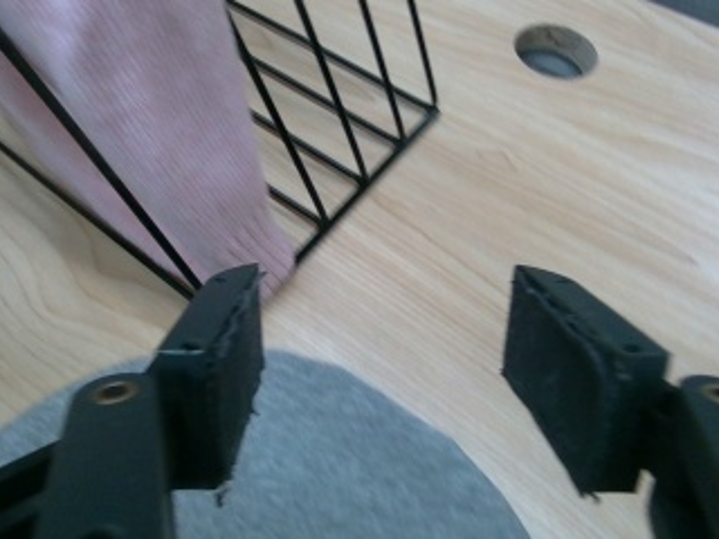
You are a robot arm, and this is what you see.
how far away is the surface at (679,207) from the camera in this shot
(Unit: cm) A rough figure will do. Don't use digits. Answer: Twenty-four centimetres.
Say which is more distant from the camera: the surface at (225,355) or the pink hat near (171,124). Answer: The pink hat near (171,124).
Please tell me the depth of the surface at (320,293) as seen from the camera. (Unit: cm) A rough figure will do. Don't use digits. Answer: Twenty-one centimetres.
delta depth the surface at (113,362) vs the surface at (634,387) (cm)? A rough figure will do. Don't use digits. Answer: Twelve centimetres.
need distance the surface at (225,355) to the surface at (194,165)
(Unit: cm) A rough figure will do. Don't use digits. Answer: Eight centimetres.
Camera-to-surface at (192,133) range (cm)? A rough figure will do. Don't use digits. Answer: Thirteen centimetres.
